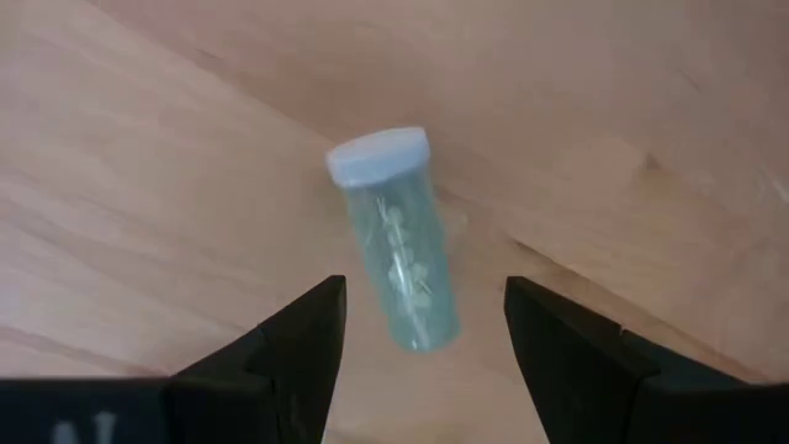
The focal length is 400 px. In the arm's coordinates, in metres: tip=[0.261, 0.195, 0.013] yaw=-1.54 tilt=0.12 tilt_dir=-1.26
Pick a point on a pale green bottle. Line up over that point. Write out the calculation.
Pale green bottle: at (401, 247)
Where the gripper would land: (419, 265)
Error right in the image ~ -0.006 m
Error up in the image ~ 0.006 m
Image right, in the arm's axes = (cos(yaw), sin(yaw)) = (cos(-1.54), sin(-1.54)) = (0.031, -1.000)
Image up, in the arm's axes = (-sin(yaw), cos(yaw)) = (1.000, 0.031)
Move = error right * image right + error up * image up = -0.006 * (0.031, -1.000) + 0.006 * (1.000, 0.031) = (0.006, 0.006) m
Goal = tip + move = (0.261, 0.195) + (0.006, 0.006) = (0.267, 0.201) m
Length of the move = sqrt(0.006**2 + 0.006**2) = 0.008 m
Lined up already (within 0.02 m)? 0.008 < 0.02, so yes
